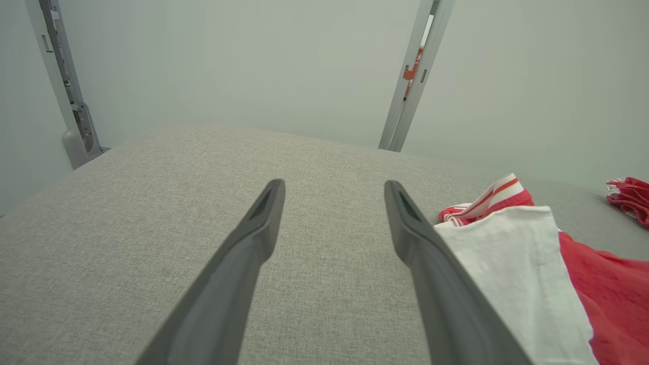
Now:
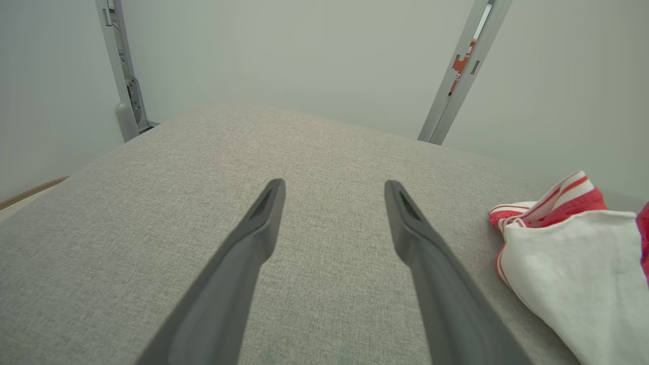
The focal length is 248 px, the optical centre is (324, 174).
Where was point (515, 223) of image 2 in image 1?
[448, 222]
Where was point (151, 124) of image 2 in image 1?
[103, 150]
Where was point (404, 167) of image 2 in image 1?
[357, 175]
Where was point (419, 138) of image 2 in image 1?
[379, 146]
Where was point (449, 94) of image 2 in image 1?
[402, 103]
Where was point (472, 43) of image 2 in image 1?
[420, 51]
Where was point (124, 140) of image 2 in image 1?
[73, 168]
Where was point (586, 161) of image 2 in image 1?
[532, 155]
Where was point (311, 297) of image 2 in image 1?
[259, 317]
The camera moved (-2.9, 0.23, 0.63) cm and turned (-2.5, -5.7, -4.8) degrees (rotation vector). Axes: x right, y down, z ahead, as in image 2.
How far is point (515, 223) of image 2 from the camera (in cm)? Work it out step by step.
In image 1: (448, 222)
Lens distortion: small
Corrected for the turn = (448, 222) rotated by (2.5, 5.7, 4.8) degrees = (475, 225)
Disparity in x = 475 - 515 = -40 px
Pixels from centre = 475 - 324 = 151 px
Depth = (focal length * move right - pixels from centre * move ahead) / disparity = (248 * (-2.9) - 151 * 0.63) / (-40) = (-719.2 - 95.13) / (-40) = -814.33 / (-40) = 20.4 cm
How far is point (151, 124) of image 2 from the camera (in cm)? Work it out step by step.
In image 1: (103, 150)
Lens distortion: too large to triangulate
Estimated depth: about 92.5 cm
